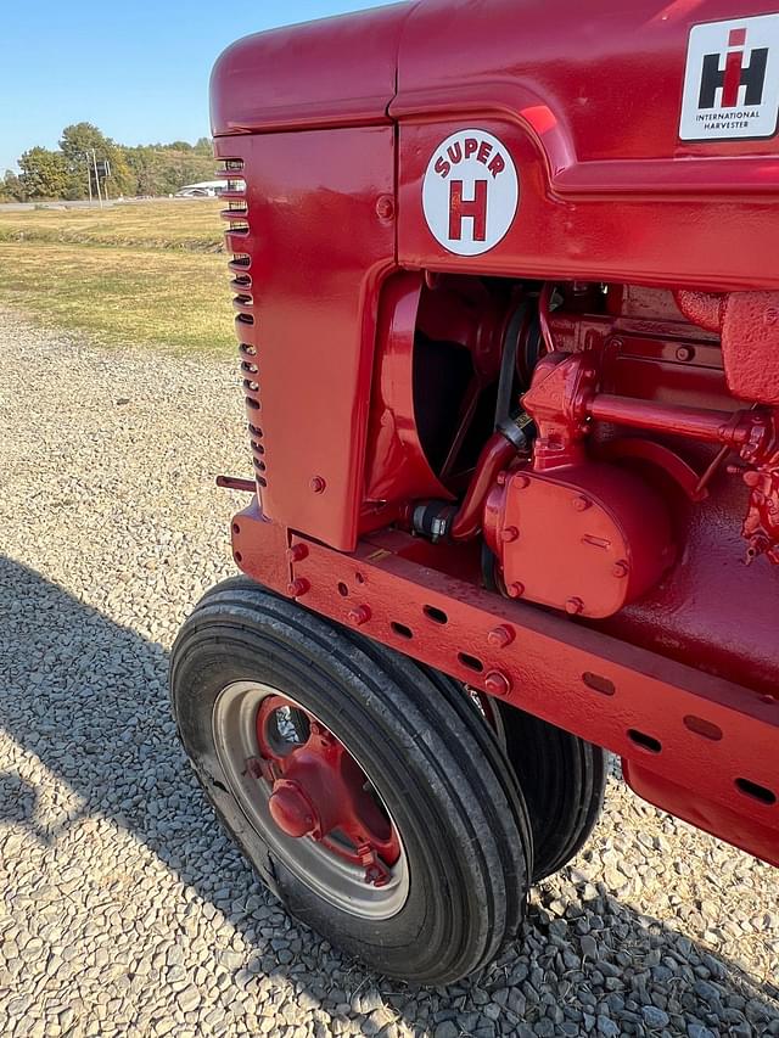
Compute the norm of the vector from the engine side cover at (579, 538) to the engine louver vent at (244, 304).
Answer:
~0.62 m
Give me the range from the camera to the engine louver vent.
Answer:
~1.76 m
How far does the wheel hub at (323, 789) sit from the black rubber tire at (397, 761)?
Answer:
~0.25 m
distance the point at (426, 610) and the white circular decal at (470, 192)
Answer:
~0.57 m
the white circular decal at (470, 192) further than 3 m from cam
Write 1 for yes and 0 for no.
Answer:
0
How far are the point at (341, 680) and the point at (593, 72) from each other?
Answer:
~0.90 m
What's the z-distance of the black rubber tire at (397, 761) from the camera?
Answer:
~1.71 m
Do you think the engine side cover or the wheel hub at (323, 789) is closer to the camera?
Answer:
the engine side cover
